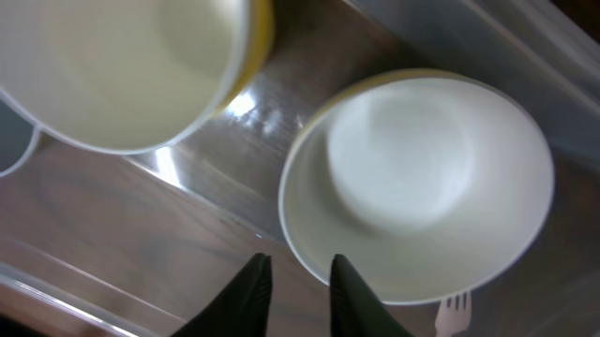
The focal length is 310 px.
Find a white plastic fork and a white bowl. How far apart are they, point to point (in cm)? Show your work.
White plastic fork: pixel (453, 321), depth: about 25.4 cm
White bowl: pixel (429, 207), depth: about 21.0 cm
Gap across the image: about 11.0 cm
Depth gap = 25.4 - 21.0 = 4.4 cm
Straight-line distance = sqrt(gap across the image^2 + depth gap^2) = sqrt(11.0^2 + 4.4^2) = 11.8 cm
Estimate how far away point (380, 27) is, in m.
0.17
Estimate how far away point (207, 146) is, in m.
0.20
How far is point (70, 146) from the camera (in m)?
0.21
